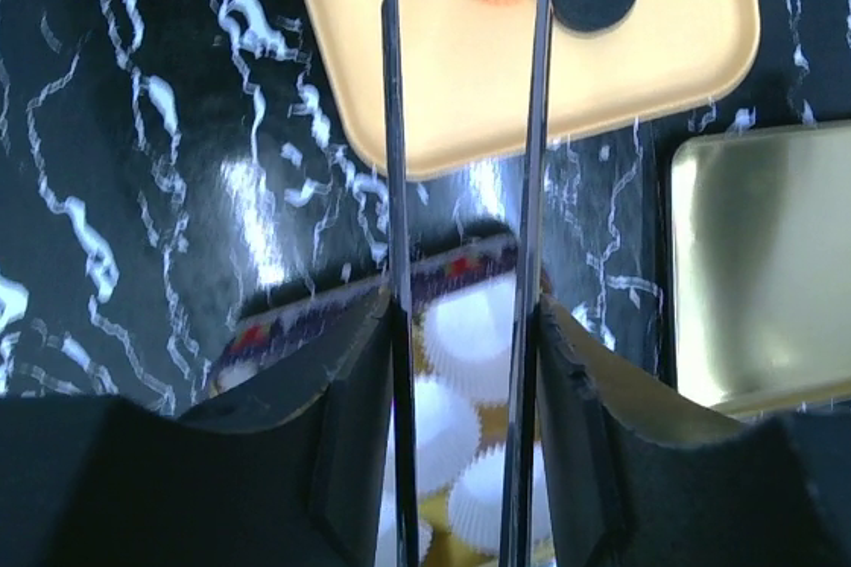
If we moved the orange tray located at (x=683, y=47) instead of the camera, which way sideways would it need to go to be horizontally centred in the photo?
left
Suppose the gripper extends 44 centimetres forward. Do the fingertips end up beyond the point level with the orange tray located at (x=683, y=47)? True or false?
True
